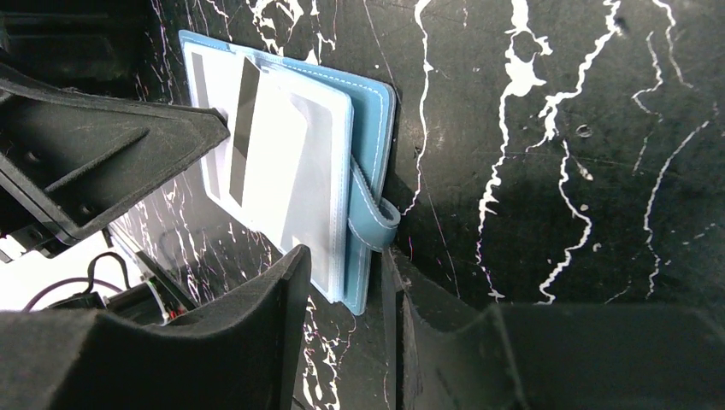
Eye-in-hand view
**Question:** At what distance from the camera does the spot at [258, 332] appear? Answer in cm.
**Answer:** 7.9 centimetres

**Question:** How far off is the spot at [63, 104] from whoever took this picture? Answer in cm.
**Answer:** 16.0 centimetres

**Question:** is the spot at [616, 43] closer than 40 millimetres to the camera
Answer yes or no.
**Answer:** No

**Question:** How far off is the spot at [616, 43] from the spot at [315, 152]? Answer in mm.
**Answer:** 100 millimetres

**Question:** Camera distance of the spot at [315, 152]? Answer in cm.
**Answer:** 14.6 centimetres

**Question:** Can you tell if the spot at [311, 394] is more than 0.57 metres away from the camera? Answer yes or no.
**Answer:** No

